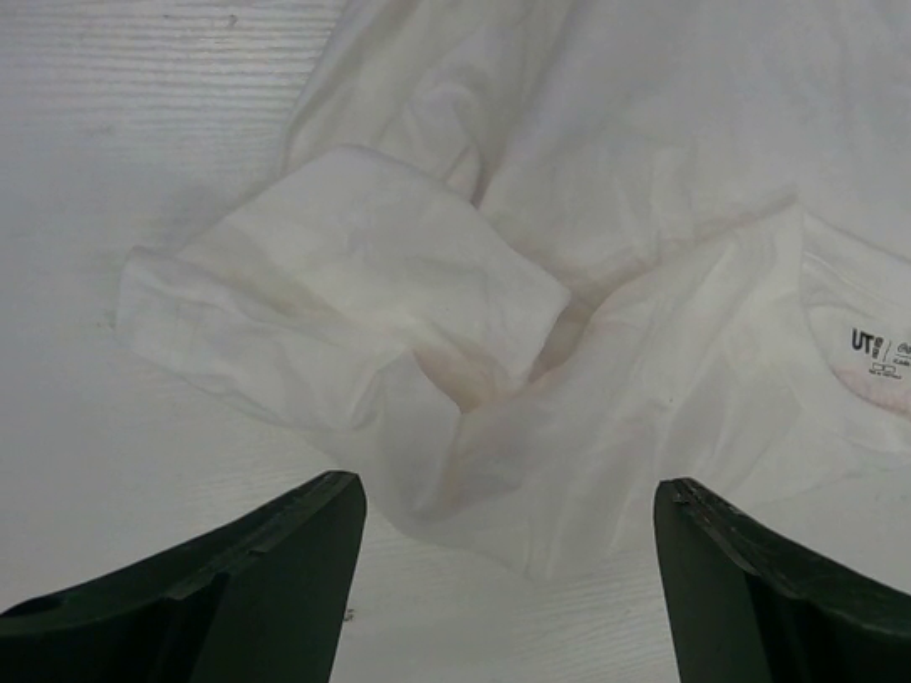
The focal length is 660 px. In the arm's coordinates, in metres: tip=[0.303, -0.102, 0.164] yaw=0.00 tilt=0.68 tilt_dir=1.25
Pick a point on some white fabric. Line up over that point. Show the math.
White fabric: pixel (512, 286)
Spot straight below the gripper: (452, 402)
Offset right in the picture ~ 0.021 m
Offset up in the picture ~ 0.040 m
Picture right, in the arm's axes = (cos(yaw), sin(yaw)) = (cos(0.00), sin(0.00)) = (1.000, 0.000)
Picture up, in the arm's axes = (-sin(yaw), cos(yaw)) = (0.000, 1.000)
Move = offset right * picture right + offset up * picture up = 0.021 * (1.000, 0.000) + 0.040 * (0.000, 1.000) = (0.021, 0.040) m
Goal = tip + move = (0.303, -0.102) + (0.021, 0.040) = (0.324, -0.062) m
Distance to move = sqrt(0.021**2 + 0.040**2) = 0.045 m
Lined up already (within 0.02 m)? 0.045 >= 0.02, so no
